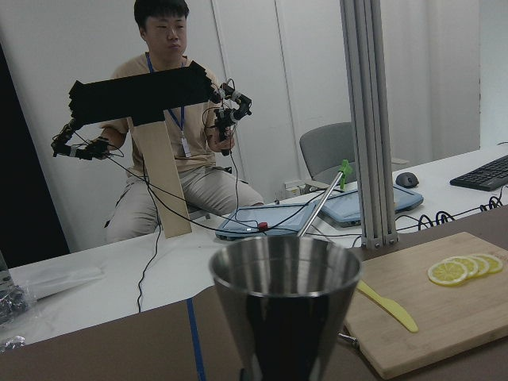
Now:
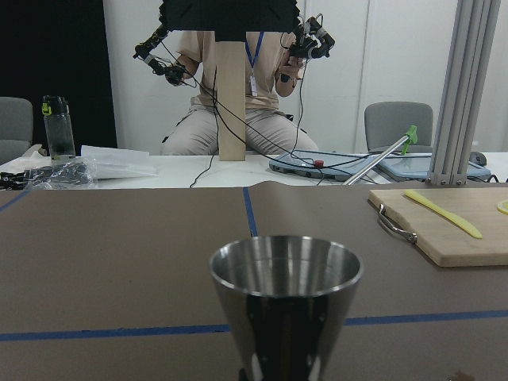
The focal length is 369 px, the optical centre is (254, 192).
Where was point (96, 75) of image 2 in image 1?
[23, 161]
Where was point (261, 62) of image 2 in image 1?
[188, 123]
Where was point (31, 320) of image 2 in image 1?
out of view
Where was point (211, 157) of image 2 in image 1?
[157, 235]
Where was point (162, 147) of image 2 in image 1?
[105, 233]
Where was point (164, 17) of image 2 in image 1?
[75, 112]
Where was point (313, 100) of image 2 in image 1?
[249, 136]
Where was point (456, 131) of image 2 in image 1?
[376, 198]
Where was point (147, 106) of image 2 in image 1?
[84, 179]
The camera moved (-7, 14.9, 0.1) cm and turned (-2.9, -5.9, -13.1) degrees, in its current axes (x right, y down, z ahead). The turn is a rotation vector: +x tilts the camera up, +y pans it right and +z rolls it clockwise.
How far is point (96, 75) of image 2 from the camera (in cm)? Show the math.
In image 1: (23, 161)
Lens distortion: small
Without the rotation = (23, 161) rotated by (2.9, 5.9, 13.1) degrees = (85, 99)
Parallax in y = 99 - 75 = 24 px
Pixels from centre = 99 - 192 = -93 px
Depth = (focal length * move down - pixels from centre * move ahead) / parallax = (369 * 14.9 - (-93) * 0.1) / 24 = (5498.1 - (-9.3)) / 24 = 5507.4 / 24 = 229.5 cm
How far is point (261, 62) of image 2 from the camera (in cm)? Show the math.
In image 1: (188, 123)
Lens distortion: small
Without the rotation = (188, 123) rotated by (2.9, 5.9, 13.1) degrees = (245, 96)
Parallax in y = 96 - 62 = 34 px
Pixels from centre = 96 - 192 = -96 px
Depth = (focal length * move down - pixels from centre * move ahead) / parallax = (369 * 14.9 - (-96) * 0.1) / 34 = (5498.1 - (-9.6)) / 34 = 5507.7 / 34 = 162.0 cm
